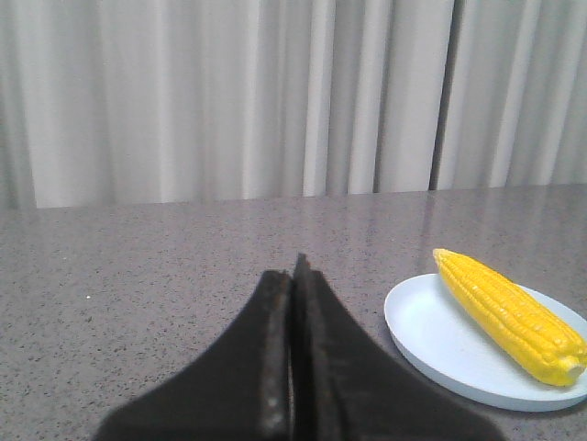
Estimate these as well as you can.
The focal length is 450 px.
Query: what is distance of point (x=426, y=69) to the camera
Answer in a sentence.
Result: Point (x=426, y=69) appears at a camera distance of 77.3 cm.
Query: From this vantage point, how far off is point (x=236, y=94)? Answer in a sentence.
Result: The camera sees point (x=236, y=94) at a depth of 72.3 cm.
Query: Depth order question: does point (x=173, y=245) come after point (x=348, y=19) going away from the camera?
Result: no
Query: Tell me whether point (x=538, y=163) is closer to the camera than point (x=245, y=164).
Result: no
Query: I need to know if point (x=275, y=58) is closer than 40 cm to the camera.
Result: no
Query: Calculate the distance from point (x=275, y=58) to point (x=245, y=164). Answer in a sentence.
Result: Measured point to point, point (x=275, y=58) and point (x=245, y=164) are 17.9 cm apart.
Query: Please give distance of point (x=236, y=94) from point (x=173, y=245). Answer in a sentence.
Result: The distance of point (x=236, y=94) from point (x=173, y=245) is about 27.7 cm.
